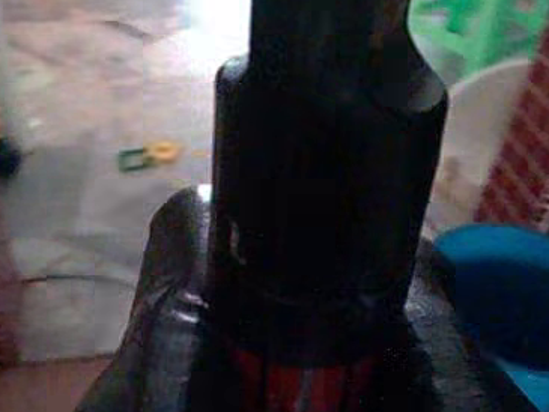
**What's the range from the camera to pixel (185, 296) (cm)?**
Pixel (185, 296) sits about 7.3 centimetres away.

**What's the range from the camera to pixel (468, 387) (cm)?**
Pixel (468, 387) sits about 6.4 centimetres away.

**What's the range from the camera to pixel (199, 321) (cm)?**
Pixel (199, 321) sits about 7.0 centimetres away.

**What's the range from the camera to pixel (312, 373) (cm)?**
Pixel (312, 373) sits about 6.9 centimetres away.

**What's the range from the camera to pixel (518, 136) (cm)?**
Pixel (518, 136) sits about 108.7 centimetres away.

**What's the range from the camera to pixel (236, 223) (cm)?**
Pixel (236, 223) sits about 6.4 centimetres away.

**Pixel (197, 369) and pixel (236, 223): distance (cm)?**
~1.6 centimetres

